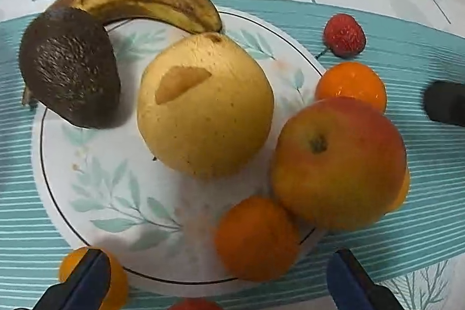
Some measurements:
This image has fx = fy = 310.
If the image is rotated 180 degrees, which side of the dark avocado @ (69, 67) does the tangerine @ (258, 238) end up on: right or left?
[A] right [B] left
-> B
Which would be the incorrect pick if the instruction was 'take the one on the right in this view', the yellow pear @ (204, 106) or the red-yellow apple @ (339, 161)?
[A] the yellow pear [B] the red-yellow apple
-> A
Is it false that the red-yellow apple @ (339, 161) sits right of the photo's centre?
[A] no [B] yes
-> A
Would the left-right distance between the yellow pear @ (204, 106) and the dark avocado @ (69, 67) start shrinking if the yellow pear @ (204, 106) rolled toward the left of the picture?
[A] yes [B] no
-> A
